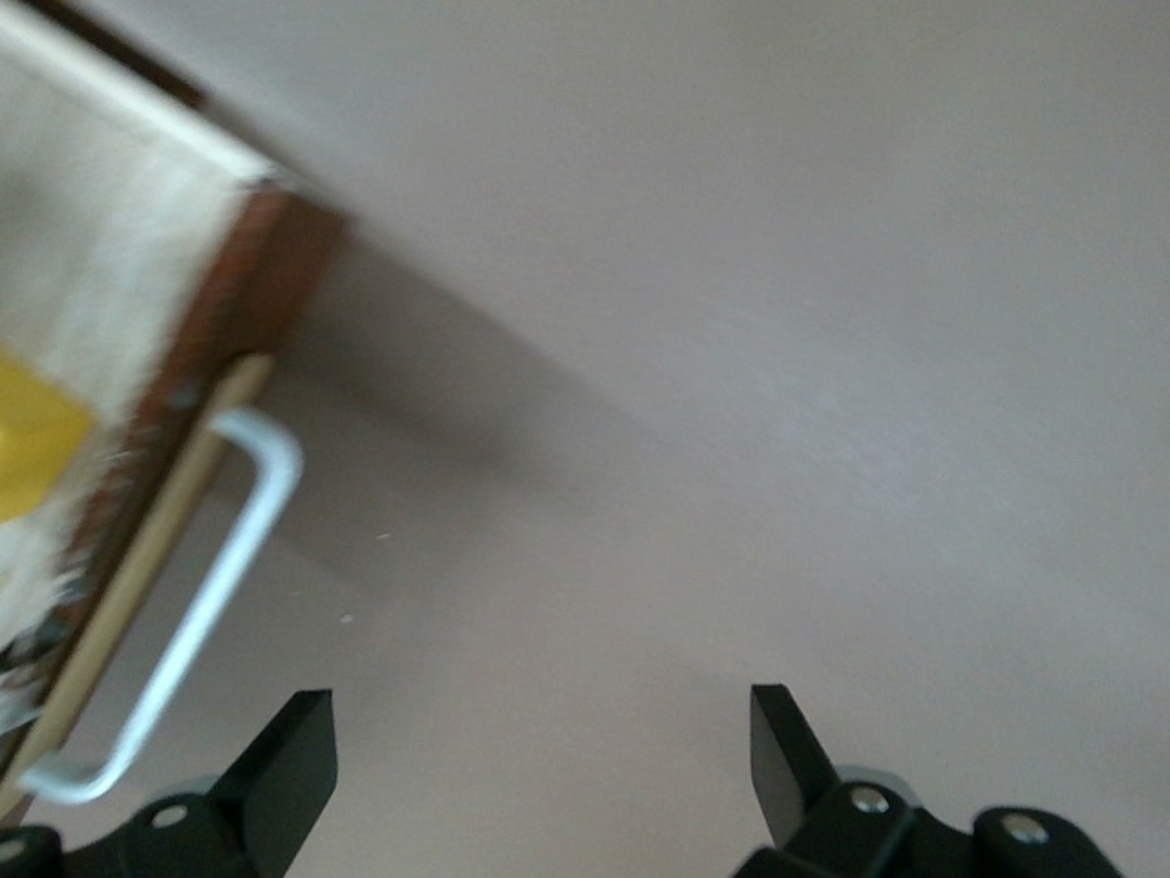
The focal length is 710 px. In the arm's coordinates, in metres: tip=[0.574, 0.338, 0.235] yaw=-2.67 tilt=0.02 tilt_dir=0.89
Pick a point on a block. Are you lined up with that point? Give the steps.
Block: at (31, 441)
Going straight down, the gripper lands at: (574, 496)
Error right in the image ≈ -0.182 m
Error up in the image ≈ 0.051 m
Image right, in the arm's axes = (cos(yaw), sin(yaw)) = (cos(-2.67), sin(-2.67)) = (-0.891, -0.454)
Image up, in the arm's axes = (-sin(yaw), cos(yaw)) = (0.454, -0.891)
Move = error right · image right + error up · image up = -0.182 · (-0.891, -0.454) + 0.051 · (0.454, -0.891) = (0.185, 0.037) m
Goal = tip + move = (0.574, 0.338) + (0.185, 0.037) = (0.759, 0.375) m
Distance to move = √(0.185² + 0.037²) = 0.189 m
Lined up (within 0.02 m)? 0.189 ≥ 0.02, so no
